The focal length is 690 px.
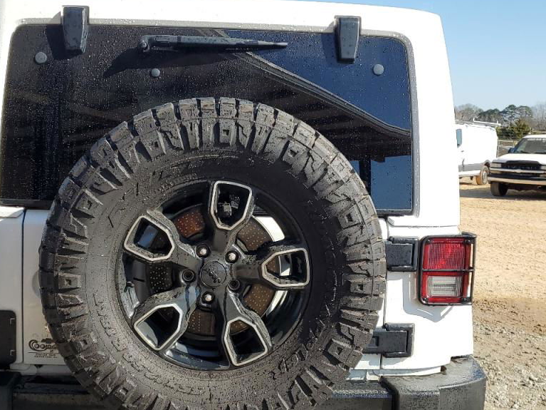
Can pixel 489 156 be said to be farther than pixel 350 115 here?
Yes

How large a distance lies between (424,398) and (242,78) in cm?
137

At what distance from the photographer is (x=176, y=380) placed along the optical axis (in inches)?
87.3

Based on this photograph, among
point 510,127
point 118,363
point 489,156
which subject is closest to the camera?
point 118,363

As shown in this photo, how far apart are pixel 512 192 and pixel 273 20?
2176cm

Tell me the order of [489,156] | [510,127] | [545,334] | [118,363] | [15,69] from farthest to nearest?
[510,127] → [489,156] → [545,334] → [15,69] → [118,363]

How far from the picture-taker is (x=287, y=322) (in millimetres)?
2349

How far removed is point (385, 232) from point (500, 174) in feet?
63.0

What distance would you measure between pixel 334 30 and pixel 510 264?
8216 mm

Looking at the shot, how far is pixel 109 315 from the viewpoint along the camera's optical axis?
220cm

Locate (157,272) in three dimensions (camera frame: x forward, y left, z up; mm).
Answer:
(2411, 406, -238)

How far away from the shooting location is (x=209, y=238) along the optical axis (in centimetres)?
228

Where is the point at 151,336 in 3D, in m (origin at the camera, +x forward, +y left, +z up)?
(2.30, 0.41, -0.44)

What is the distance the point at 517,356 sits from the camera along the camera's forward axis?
5847 mm

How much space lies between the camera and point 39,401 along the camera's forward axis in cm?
240

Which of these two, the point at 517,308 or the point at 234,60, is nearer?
the point at 234,60

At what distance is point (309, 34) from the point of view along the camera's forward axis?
8.94 ft

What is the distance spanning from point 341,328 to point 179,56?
118cm

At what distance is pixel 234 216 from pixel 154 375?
1.93ft

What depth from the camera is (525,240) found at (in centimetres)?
1259

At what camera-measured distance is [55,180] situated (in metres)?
2.55

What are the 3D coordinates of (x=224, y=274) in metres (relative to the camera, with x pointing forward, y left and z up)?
(2.27, 0.16, -0.23)

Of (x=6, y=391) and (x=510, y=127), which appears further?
(x=510, y=127)
